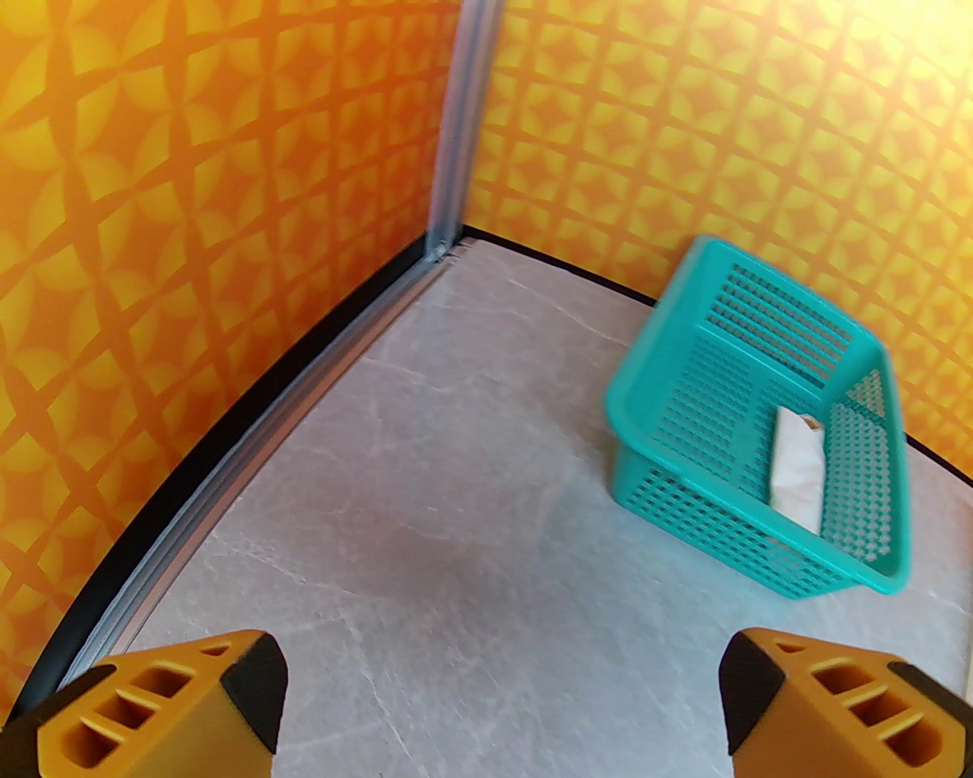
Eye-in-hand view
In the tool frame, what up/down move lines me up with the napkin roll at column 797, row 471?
Down by 15.3 centimeters.
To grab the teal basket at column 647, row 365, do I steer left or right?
Right.
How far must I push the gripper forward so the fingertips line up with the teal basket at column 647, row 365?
Approx. 26.3 centimeters.
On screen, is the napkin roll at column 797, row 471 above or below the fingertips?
Above.
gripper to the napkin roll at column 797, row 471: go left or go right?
Right.
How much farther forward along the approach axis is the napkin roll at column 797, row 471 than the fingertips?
Approx. 25.3 centimeters.
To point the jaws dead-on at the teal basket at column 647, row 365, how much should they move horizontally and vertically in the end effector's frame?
Right by 13.1 centimeters, down by 5.5 centimeters.
